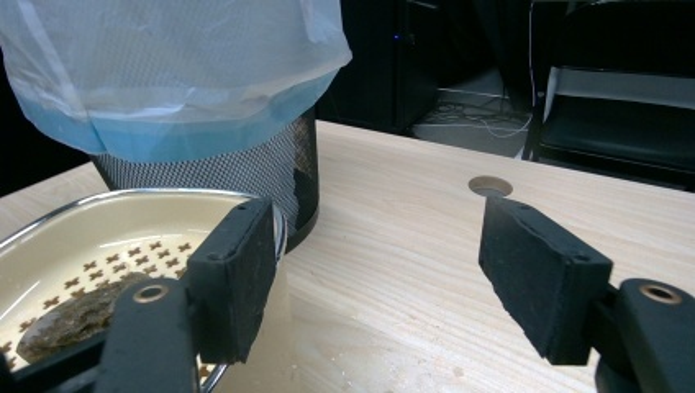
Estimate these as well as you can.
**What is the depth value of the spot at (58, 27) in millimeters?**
186

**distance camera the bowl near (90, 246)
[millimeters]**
200

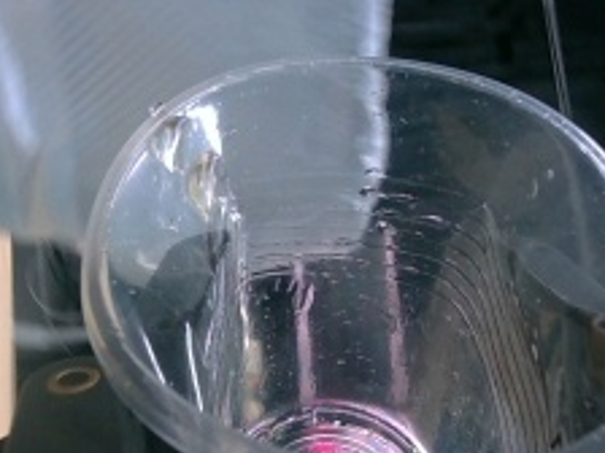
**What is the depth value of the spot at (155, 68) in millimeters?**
169

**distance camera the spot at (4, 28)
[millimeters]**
162

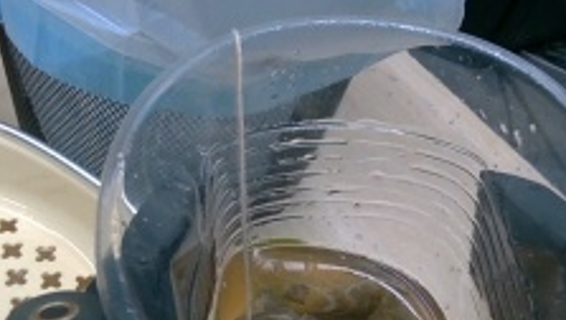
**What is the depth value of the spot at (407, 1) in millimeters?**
206

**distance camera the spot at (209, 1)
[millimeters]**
182

